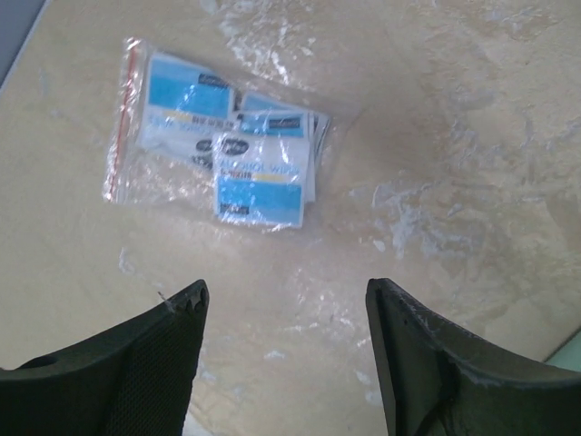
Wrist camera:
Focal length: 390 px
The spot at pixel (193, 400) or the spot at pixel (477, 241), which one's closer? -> spot at pixel (477, 241)
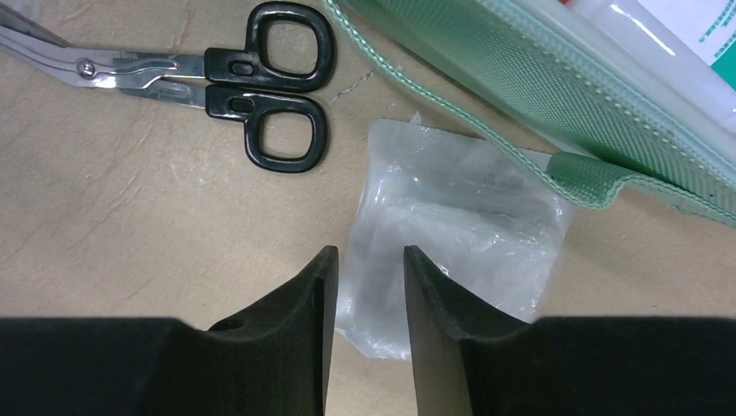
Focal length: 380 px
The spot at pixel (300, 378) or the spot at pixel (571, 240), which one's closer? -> spot at pixel (300, 378)
